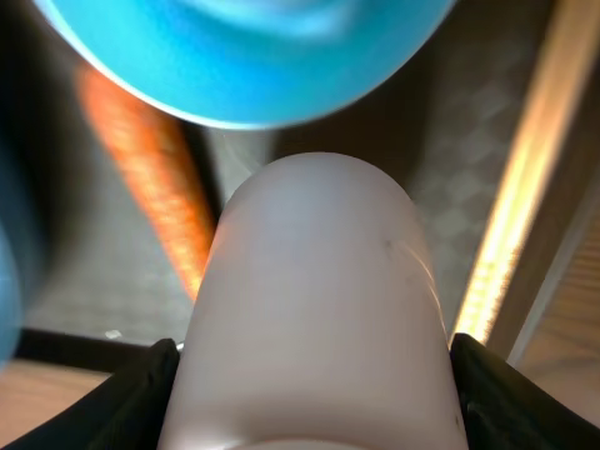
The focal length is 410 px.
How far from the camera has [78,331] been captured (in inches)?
8.92

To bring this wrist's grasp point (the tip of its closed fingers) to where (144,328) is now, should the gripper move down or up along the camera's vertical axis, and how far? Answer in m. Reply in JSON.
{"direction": "down", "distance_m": 0.022}

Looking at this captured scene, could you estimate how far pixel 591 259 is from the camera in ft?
0.59

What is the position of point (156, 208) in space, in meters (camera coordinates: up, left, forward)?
(0.007, 0.056, 0.159)

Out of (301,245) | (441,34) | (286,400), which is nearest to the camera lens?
(286,400)

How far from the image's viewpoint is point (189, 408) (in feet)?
0.23

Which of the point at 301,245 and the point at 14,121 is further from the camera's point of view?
the point at 14,121

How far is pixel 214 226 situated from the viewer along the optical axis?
17.4 cm

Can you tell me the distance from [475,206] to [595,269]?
0.07 m

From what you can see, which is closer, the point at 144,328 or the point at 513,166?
the point at 513,166

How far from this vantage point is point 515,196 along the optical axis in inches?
6.54

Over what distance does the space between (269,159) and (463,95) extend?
3.15 inches

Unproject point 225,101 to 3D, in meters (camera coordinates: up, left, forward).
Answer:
(0.037, 0.022, 0.121)

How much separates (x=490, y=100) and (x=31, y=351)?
0.27 metres

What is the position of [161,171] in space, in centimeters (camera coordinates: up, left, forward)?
(2.0, 5.1, 15.1)

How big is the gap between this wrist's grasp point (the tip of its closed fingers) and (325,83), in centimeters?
8.3

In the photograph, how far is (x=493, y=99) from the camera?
0.15 metres

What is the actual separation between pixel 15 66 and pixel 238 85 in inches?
4.11

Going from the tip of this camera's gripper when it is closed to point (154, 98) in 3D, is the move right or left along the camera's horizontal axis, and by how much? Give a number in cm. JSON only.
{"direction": "left", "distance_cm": 4.2}

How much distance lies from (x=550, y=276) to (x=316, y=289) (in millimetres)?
153

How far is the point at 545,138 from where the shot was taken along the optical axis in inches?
5.96

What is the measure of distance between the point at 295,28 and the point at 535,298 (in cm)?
16.1

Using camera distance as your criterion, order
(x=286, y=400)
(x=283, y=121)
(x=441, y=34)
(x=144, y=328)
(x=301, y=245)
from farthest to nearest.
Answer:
1. (x=144, y=328)
2. (x=441, y=34)
3. (x=283, y=121)
4. (x=301, y=245)
5. (x=286, y=400)

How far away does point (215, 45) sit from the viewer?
13.5cm

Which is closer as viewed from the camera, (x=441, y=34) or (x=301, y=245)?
(x=301, y=245)

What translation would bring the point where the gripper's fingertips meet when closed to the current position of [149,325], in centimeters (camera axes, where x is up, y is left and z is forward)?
(-2.0, 8.2, 12.5)

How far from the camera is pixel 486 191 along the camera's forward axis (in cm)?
16.9
